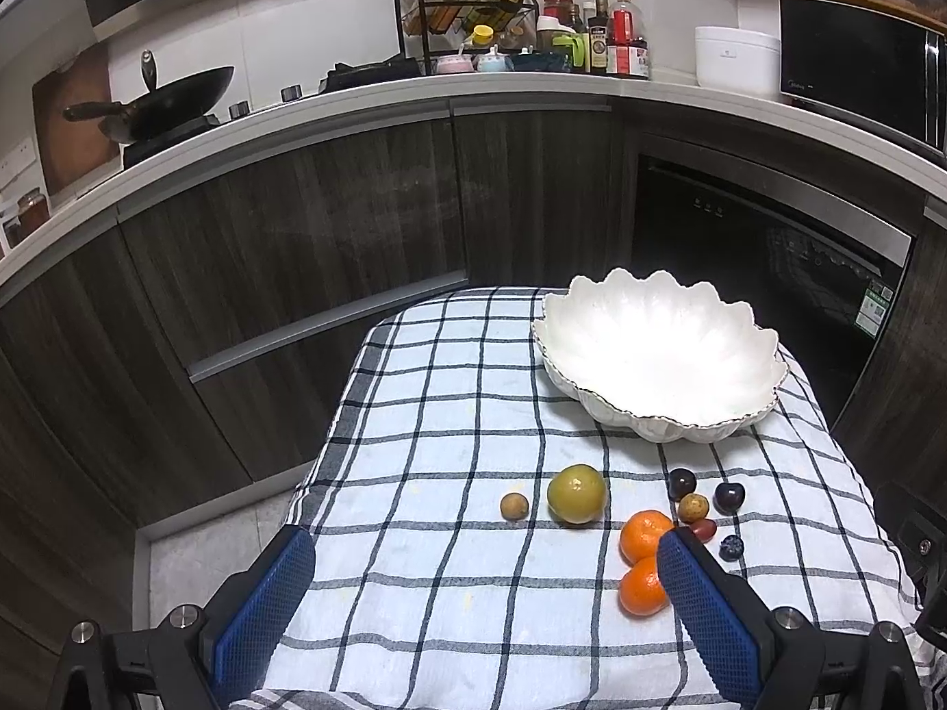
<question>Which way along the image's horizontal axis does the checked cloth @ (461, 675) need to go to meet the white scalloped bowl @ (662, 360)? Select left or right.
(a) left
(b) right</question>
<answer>(b) right</answer>
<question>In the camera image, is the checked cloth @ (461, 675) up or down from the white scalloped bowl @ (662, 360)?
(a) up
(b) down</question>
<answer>(b) down</answer>
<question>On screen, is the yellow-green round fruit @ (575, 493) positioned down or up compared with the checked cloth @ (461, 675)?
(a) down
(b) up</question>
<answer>(b) up</answer>
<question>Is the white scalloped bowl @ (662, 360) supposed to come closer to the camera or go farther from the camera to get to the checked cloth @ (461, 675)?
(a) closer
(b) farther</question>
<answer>(a) closer</answer>
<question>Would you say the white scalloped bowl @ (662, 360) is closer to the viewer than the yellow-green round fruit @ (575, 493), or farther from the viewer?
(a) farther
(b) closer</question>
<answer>(a) farther</answer>
